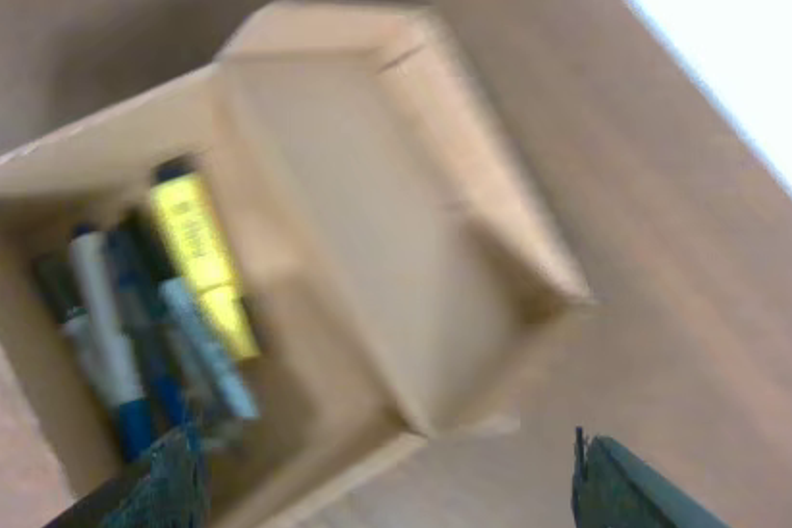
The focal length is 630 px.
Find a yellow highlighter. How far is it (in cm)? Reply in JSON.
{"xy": [185, 216], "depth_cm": 35.6}
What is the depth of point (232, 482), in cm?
35.4
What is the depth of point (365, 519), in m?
0.367
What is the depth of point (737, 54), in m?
0.423
